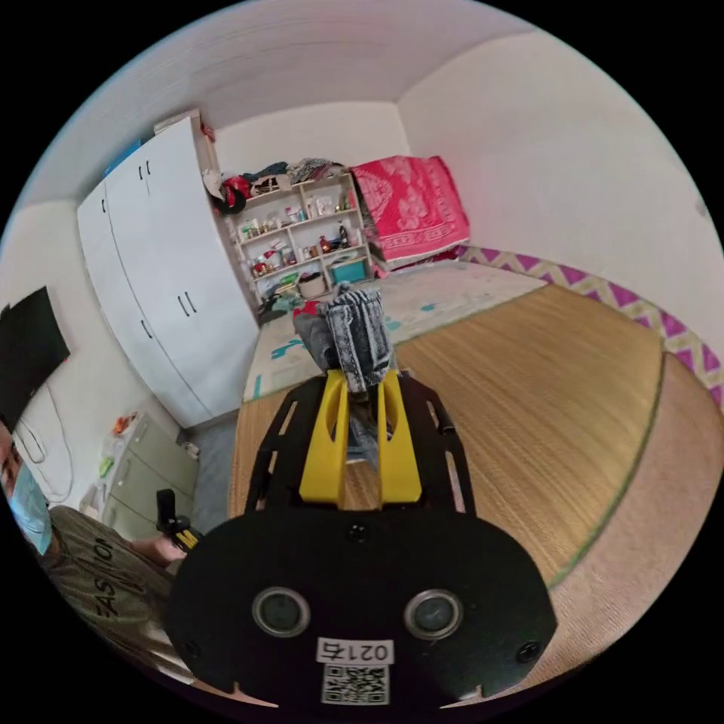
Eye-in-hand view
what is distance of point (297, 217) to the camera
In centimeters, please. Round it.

I'd say 168 centimeters.

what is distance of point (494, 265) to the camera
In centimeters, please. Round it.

I'd say 159 centimeters.

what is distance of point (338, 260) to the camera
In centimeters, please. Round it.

I'd say 200 centimeters.

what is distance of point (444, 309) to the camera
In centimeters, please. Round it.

I'd say 115 centimeters.

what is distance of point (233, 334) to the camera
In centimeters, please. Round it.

I'd say 152 centimeters.

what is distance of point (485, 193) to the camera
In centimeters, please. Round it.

I'd say 127 centimeters.

